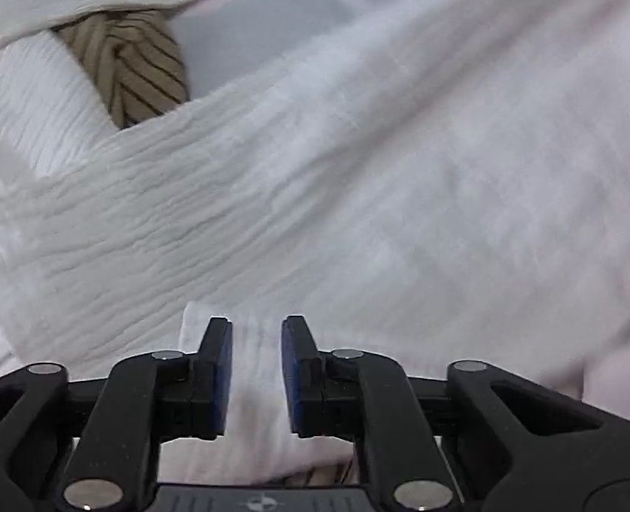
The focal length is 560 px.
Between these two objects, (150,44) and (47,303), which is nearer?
(47,303)

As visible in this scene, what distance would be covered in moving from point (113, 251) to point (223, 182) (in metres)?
0.061

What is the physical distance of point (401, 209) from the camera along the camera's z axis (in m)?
0.255

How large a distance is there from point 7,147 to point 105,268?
0.089m

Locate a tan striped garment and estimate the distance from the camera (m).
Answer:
(129,56), 0.292 m

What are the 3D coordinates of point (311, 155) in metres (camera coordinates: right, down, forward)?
(-0.002, -0.048, 0.266)

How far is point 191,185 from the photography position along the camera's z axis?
25.8 cm

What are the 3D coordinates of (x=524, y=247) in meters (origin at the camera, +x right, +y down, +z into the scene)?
(0.095, -0.002, 0.244)

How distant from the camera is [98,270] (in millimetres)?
230

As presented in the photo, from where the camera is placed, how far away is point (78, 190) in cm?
24.4

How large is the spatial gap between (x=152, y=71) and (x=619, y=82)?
0.263 m

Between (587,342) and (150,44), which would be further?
(150,44)

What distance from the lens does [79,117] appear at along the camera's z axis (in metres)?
0.261

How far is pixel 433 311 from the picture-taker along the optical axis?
0.235 m

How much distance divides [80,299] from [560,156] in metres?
0.233

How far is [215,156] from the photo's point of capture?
266 mm

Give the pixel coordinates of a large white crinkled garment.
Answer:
(333, 117)

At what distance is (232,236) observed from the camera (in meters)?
0.250
